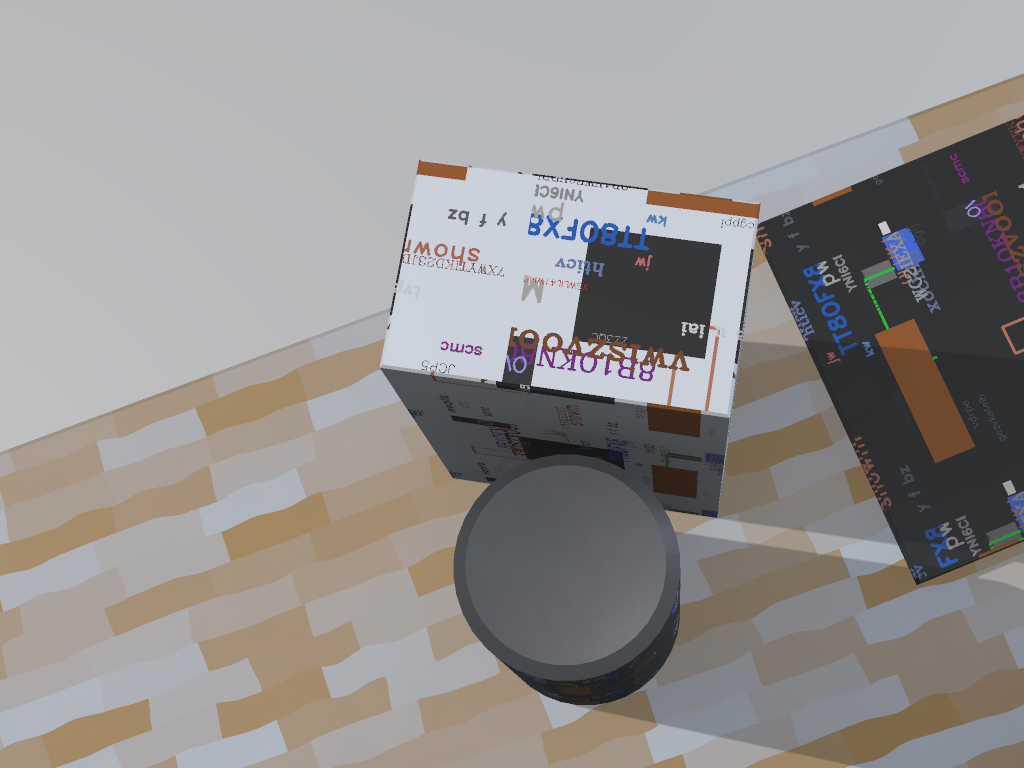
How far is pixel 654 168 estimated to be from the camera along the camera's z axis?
1.334 metres

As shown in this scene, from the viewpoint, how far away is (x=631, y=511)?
0.517m

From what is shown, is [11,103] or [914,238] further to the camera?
[11,103]

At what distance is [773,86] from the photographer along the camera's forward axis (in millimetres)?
1341

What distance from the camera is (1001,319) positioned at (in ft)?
2.081

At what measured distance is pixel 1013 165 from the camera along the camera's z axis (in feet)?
2.123

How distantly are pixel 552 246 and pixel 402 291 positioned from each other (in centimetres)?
4.3

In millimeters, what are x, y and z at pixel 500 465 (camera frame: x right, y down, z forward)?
(-4, 28, 606)

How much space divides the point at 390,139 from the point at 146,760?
793 millimetres

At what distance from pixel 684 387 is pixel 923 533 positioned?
0.177 m

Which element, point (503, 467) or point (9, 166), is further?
point (9, 166)

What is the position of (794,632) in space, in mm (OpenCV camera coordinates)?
(99, 87, 625)

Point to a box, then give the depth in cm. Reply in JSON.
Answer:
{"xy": [572, 325], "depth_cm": 48.6}

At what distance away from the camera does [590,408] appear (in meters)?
0.495

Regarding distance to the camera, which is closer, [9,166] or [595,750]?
[595,750]

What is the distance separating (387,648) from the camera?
0.636m

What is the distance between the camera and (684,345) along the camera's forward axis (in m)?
0.482

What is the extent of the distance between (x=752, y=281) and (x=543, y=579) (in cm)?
18.7
